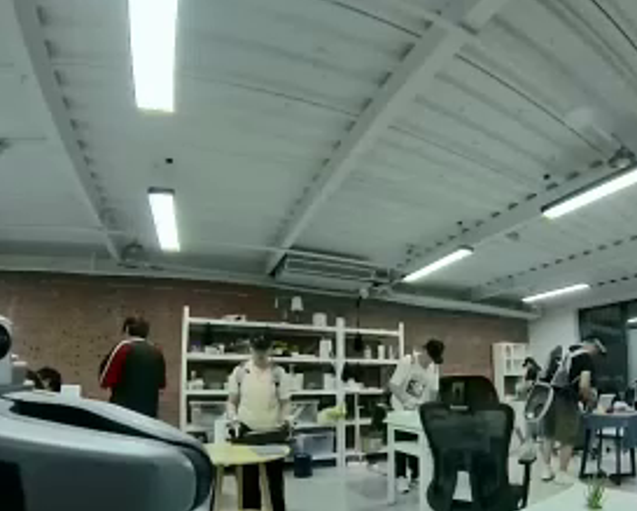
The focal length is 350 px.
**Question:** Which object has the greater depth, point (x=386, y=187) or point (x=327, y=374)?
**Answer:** point (x=327, y=374)

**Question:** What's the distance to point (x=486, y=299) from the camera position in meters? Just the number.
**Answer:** 5.66

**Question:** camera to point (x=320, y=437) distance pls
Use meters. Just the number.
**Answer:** 4.17

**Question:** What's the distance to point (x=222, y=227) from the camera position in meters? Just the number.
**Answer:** 4.26

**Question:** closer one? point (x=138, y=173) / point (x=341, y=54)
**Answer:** point (x=341, y=54)

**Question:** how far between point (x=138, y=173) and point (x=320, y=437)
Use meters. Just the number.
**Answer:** 3.70

